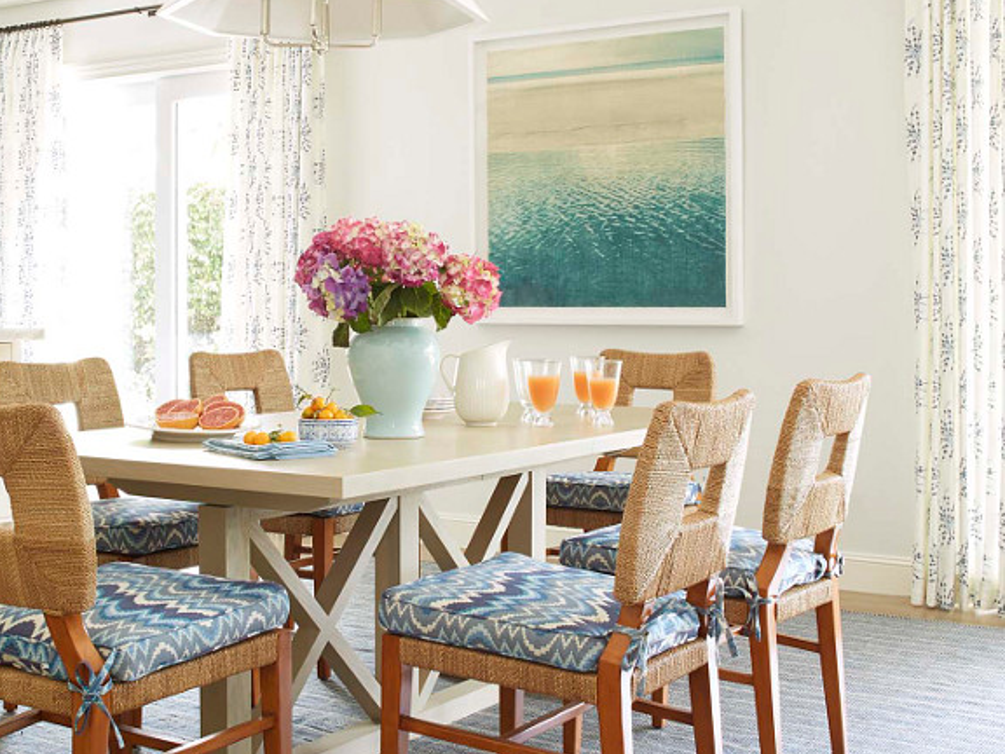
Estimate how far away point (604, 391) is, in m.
3.377
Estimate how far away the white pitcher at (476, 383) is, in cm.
324.2
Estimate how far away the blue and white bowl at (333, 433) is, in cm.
287.3
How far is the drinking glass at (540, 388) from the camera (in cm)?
329.3
